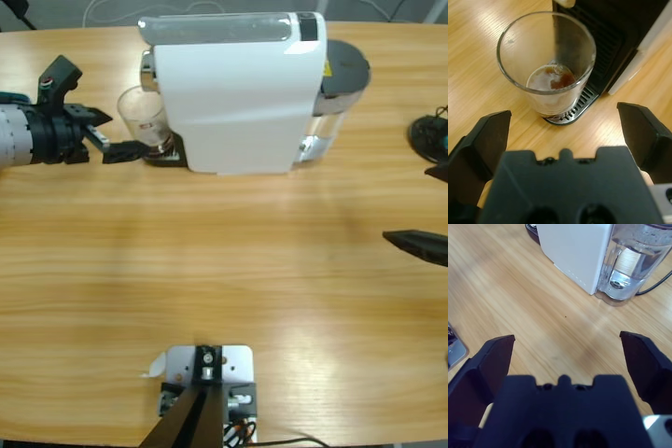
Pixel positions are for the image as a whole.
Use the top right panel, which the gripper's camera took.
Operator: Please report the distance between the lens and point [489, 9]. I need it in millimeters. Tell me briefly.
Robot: I'd estimate 261 mm.
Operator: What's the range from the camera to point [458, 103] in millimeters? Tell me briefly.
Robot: Around 204 mm.
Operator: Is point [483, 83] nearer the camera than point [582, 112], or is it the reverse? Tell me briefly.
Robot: Point [582, 112] is closer.
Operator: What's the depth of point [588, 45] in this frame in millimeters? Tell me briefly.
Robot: Point [588, 45] sits about 110 mm away.
